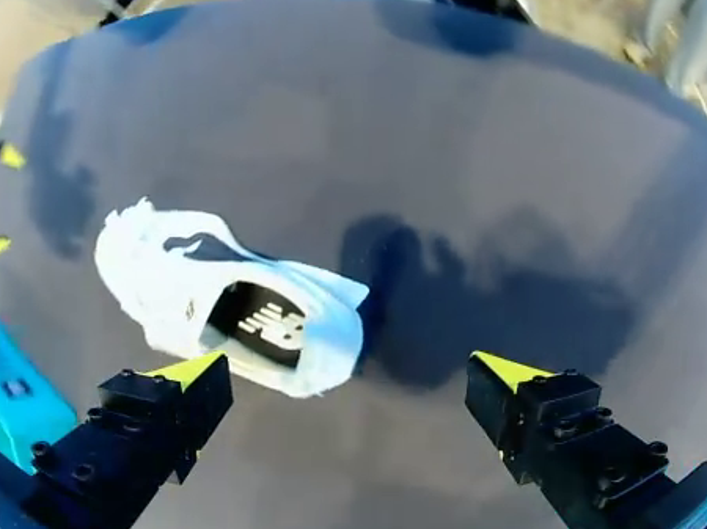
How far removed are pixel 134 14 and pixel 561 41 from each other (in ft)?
7.602

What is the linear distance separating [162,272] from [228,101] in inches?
7.96

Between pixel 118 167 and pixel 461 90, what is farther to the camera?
pixel 118 167

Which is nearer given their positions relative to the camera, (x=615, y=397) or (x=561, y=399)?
(x=561, y=399)

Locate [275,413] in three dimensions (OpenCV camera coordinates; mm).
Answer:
(-74, 145, 293)

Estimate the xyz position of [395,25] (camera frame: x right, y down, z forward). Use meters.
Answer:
(0.045, -0.247, 0.280)

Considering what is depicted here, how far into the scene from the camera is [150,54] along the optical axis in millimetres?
330

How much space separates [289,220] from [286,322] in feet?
0.310

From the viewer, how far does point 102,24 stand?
4.042 feet

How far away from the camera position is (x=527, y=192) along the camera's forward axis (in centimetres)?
26.2

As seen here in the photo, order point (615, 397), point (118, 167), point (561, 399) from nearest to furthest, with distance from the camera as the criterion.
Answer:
1. point (561, 399)
2. point (615, 397)
3. point (118, 167)

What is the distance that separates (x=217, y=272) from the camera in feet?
0.667

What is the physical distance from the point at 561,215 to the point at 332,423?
282 millimetres

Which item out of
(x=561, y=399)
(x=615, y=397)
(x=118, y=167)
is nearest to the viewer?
(x=561, y=399)

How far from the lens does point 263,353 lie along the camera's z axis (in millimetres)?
238

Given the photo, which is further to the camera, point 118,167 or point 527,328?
point 118,167

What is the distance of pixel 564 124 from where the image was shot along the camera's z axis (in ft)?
0.834

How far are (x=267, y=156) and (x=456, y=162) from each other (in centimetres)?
17.5

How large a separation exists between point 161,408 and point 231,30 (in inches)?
16.25

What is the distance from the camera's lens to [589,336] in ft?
0.818

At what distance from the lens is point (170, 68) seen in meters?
0.322

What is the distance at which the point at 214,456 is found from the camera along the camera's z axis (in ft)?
0.994

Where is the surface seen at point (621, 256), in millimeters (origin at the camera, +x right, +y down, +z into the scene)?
(259, 0, 245)
